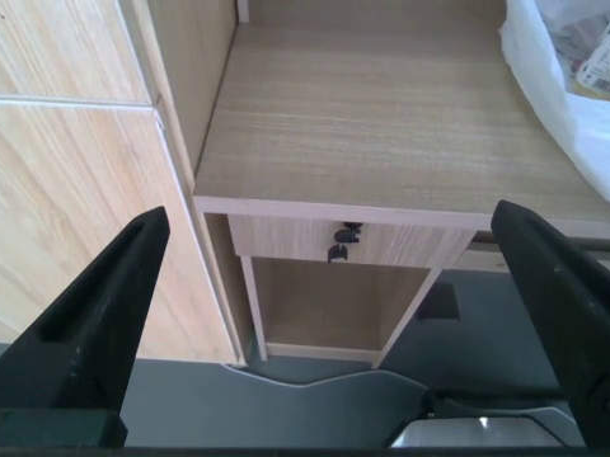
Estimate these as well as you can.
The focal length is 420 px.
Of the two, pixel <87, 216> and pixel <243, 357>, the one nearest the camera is pixel <87, 216>.
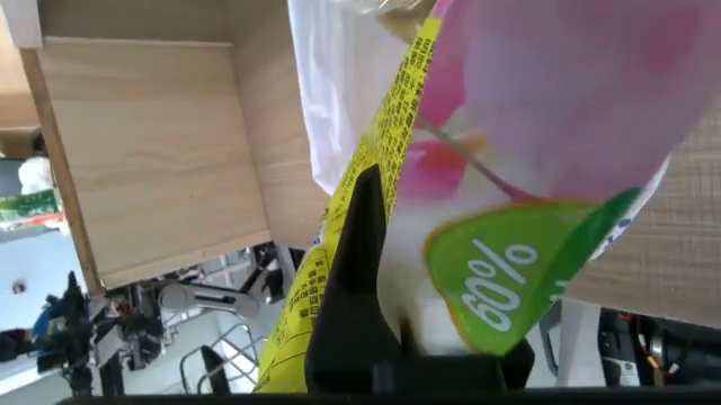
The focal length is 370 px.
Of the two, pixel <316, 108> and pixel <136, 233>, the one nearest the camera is pixel <316, 108>.
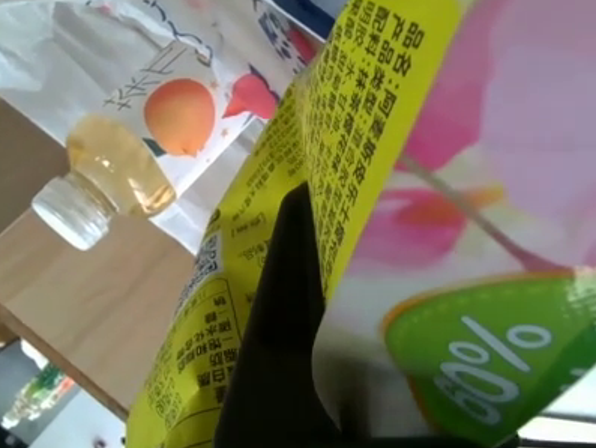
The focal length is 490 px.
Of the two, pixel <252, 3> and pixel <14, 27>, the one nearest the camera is pixel <252, 3>.
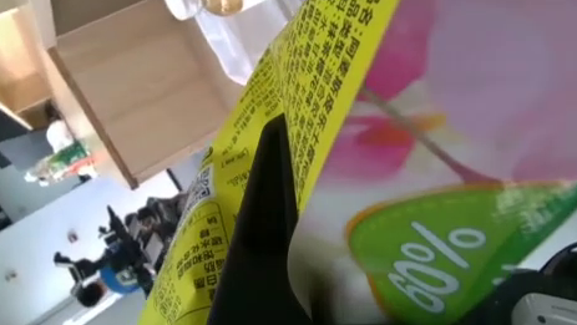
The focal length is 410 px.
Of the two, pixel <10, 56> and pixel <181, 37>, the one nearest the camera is pixel <181, 37>.
